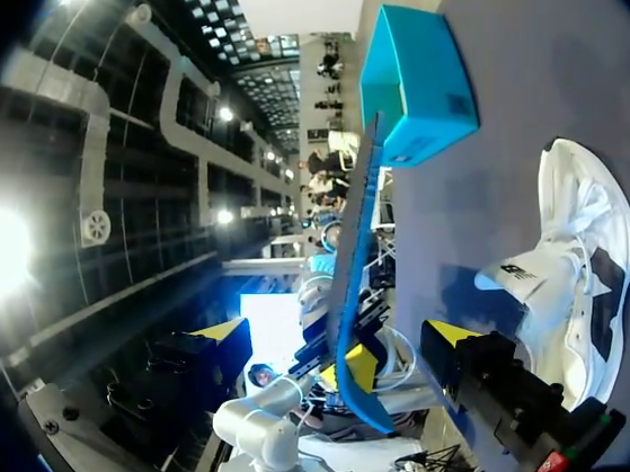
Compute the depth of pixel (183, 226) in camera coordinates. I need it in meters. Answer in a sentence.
Pixel (183, 226) appears at a camera distance of 5.67 meters.

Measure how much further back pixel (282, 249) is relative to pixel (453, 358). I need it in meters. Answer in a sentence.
With pixel (453, 358) set to zero depth, pixel (282, 249) sits at 7.63 meters.

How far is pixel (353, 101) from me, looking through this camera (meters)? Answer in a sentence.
The distance from the camera to pixel (353, 101) is 5.72 meters.

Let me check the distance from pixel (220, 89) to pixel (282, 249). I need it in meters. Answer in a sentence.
A string stretched from pixel (220, 89) to pixel (282, 249) would measure 5.74 meters.

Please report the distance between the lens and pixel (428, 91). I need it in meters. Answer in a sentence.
From the lens, pixel (428, 91) is about 0.30 meters away.

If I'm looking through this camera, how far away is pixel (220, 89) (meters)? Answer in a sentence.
The depth of pixel (220, 89) is 6.17 meters.

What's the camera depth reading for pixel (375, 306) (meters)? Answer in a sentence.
The z-distance from the camera to pixel (375, 306) is 0.26 meters.

